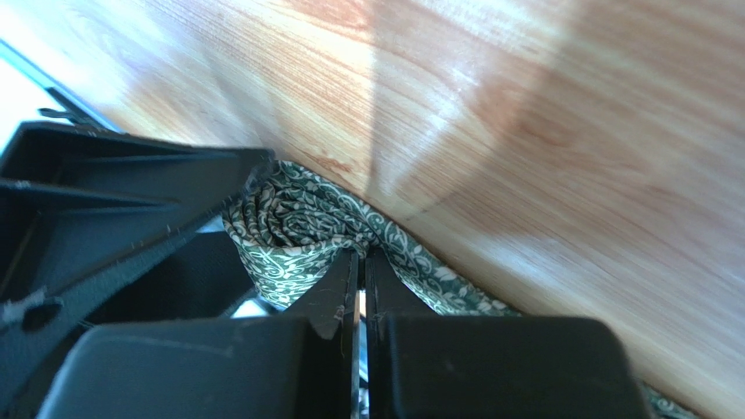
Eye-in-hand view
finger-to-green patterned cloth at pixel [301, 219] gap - 1.1 inches
